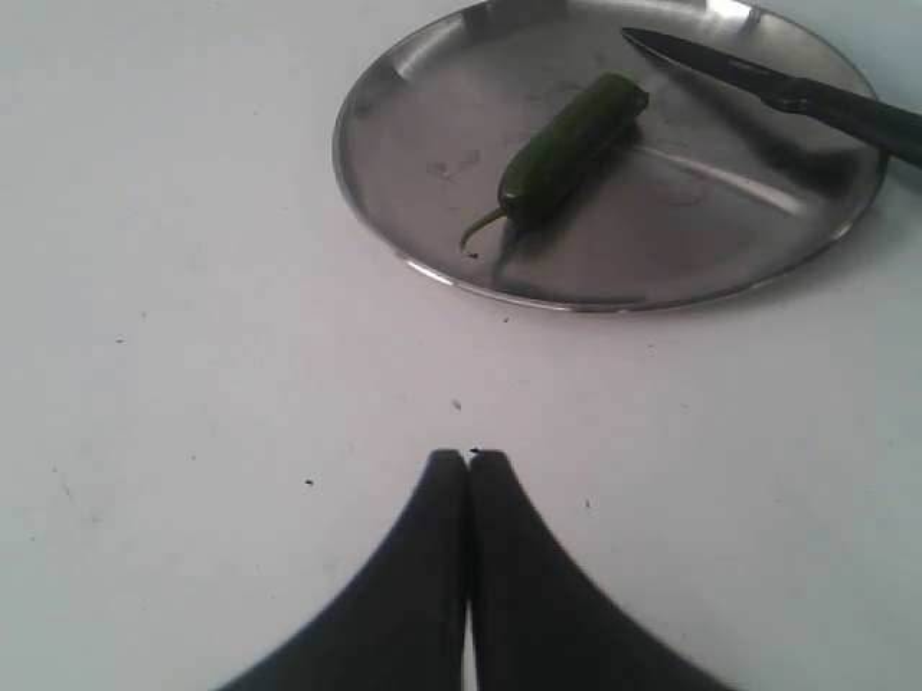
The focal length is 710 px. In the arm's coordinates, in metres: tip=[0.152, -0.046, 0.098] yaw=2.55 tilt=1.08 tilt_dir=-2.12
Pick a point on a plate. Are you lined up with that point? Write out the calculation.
Plate: pixel (418, 144)
Going straight down, the gripper lands at: (493, 681)
Gap right in the picture ≈ -0.032 m
Gap up in the picture ≈ 0.259 m
Picture right, in the arm's axes = (cos(yaw), sin(yaw)) = (cos(2.55), sin(2.55)) = (-0.830, 0.558)
Picture up, in the arm's axes = (-sin(yaw), cos(yaw)) = (-0.558, -0.830)
Move = gap right × picture right + gap up × picture up = -0.032 × (-0.830, 0.558) + 0.259 × (-0.558, -0.830) = (-0.118, -0.233) m
Goal = tip + move = (0.152, -0.046) + (-0.118, -0.233) = (0.034, -0.279) m
Length of the move = √((-0.118)² + (-0.233)²) = 0.261 m
Lined up (within 0.02 m)? 0.261 ≥ 0.02, so no
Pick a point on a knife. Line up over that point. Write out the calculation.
Knife: pixel (778, 88)
Going straight down, the gripper lands at: (493, 681)
Gap right in the picture ≈ 0.145 m
Gap up in the picture ≈ 0.255 m
Picture right, in the arm's axes = (cos(yaw), sin(yaw)) = (cos(2.55), sin(2.55)) = (-0.830, 0.558)
Picture up, in the arm's axes = (-sin(yaw), cos(yaw)) = (-0.558, -0.830)
Move = gap right × picture right + gap up × picture up = 0.145 × (-0.830, 0.558) + 0.255 × (-0.558, -0.830) = (-0.263, -0.131) m
Goal = tip + move = (0.152, -0.046) + (-0.263, -0.131) = (-0.111, -0.177) m
Length of the move = √((-0.263)² + (-0.131)²) = 0.294 m
Lined up before moving (within 0.02 m)? 0.294 ≥ 0.02, so no
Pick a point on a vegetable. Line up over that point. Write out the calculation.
Vegetable: pixel (565, 144)
Going straight down, the gripper lands at: (493, 681)
Gap right in the picture ≈ 0.040 m
Gap up in the picture ≈ 0.220 m
Picture right, in the arm's axes = (cos(yaw), sin(yaw)) = (cos(2.55), sin(2.55)) = (-0.830, 0.558)
Picture up, in the arm's axes = (-sin(yaw), cos(yaw)) = (-0.558, -0.830)
Move = gap right × picture right + gap up × picture up = 0.040 × (-0.830, 0.558) + 0.220 × (-0.558, -0.830) = (-0.156, -0.160) m
Goal = tip + move = (0.152, -0.046) + (-0.156, -0.160) = (-0.004, -0.206) m
Length of the move = √((-0.156)² + (-0.160)²) = 0.223 m
Lined up before moving (within 0.02 m)? 0.223 ≥ 0.02, so no
